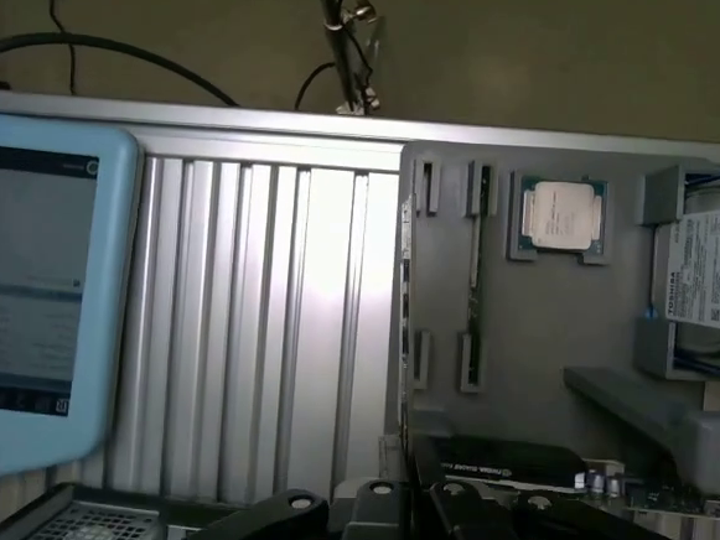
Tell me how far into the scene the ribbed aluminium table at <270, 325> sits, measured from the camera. 335 millimeters
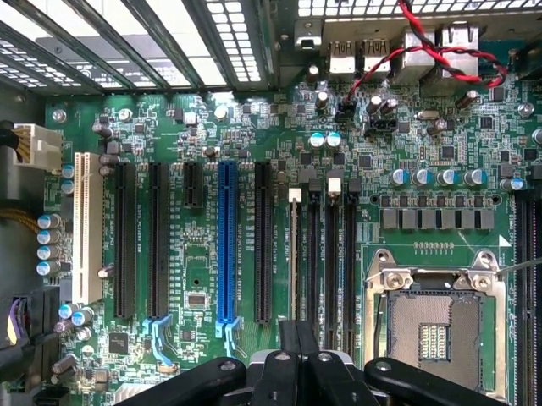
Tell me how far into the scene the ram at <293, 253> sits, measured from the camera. 185 millimeters
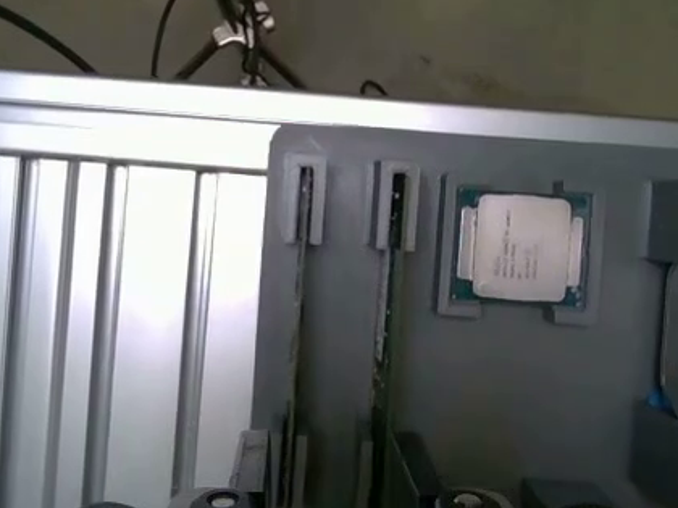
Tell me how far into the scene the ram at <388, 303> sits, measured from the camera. 259 millimeters
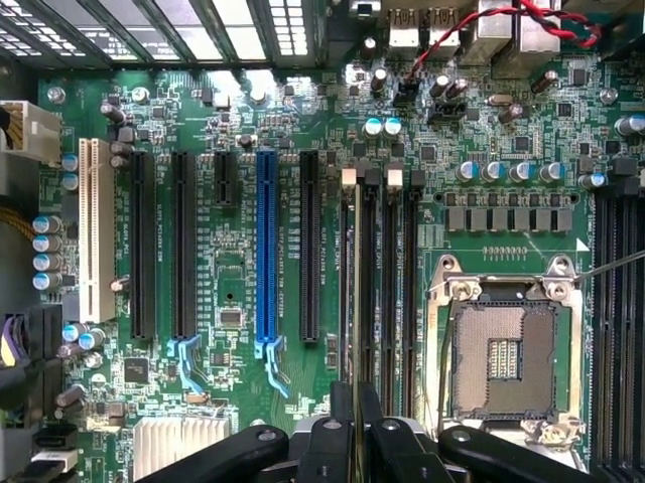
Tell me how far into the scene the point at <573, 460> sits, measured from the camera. 190 millimeters
